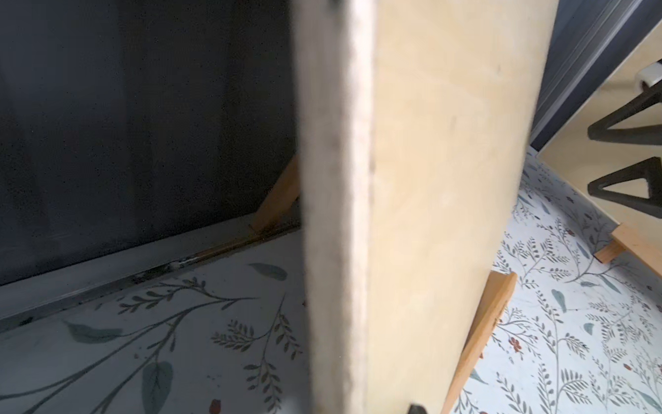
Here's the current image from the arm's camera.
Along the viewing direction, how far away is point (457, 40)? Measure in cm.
6.3

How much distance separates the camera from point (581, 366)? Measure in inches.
11.4

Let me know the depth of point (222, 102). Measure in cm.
22.7

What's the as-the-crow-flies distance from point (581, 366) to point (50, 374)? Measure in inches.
15.9

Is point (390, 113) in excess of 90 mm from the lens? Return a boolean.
False

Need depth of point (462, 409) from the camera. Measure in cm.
22.2

